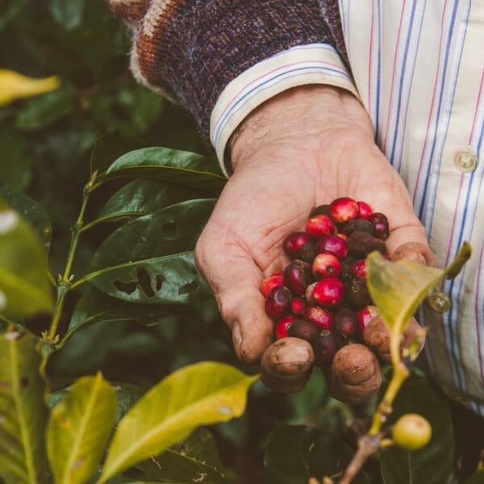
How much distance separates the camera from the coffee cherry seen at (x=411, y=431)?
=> 0.332 m
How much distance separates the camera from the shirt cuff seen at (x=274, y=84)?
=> 0.602 m
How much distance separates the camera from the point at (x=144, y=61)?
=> 0.656 m
